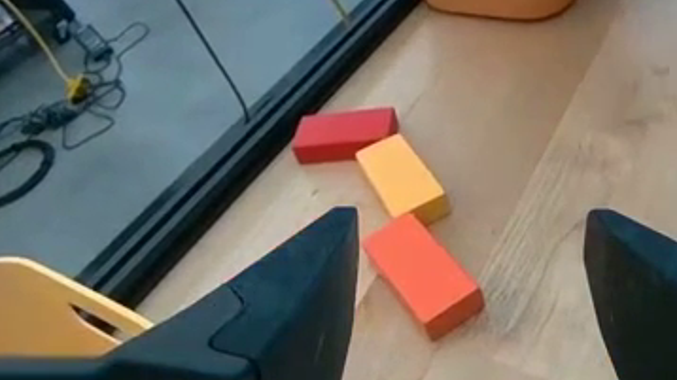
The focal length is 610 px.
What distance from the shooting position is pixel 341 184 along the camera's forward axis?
0.357 meters

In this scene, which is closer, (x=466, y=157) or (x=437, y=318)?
(x=437, y=318)

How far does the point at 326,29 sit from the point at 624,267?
2.232m

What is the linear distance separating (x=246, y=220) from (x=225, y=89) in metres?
1.821

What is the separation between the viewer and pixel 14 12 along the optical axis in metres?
2.571

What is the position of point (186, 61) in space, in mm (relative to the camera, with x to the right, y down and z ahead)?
(-562, -486, 2353)

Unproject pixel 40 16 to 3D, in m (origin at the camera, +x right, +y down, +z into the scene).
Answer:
(-1.281, -0.761, 2.774)

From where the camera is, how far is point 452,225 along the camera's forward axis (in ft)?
1.016

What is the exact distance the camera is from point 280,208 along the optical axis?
35.8 cm

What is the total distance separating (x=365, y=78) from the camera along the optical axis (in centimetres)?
42.8

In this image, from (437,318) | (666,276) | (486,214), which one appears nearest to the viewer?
(666,276)

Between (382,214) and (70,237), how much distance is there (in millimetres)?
1634

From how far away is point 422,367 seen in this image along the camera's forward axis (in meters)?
0.262

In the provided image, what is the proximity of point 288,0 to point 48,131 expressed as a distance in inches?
39.55

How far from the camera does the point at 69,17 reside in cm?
282.6

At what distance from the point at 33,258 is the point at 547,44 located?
5.528ft

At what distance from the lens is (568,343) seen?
0.247m

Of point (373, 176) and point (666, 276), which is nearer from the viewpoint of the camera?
point (666, 276)

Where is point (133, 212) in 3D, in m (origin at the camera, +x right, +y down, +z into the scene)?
(-0.555, 0.058, 1.777)

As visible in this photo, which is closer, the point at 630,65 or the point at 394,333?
the point at 394,333

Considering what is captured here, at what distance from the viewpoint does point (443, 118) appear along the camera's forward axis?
1.223 feet

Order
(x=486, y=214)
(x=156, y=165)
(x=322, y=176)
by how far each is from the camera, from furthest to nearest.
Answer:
(x=156, y=165), (x=322, y=176), (x=486, y=214)

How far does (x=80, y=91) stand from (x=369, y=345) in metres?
2.341
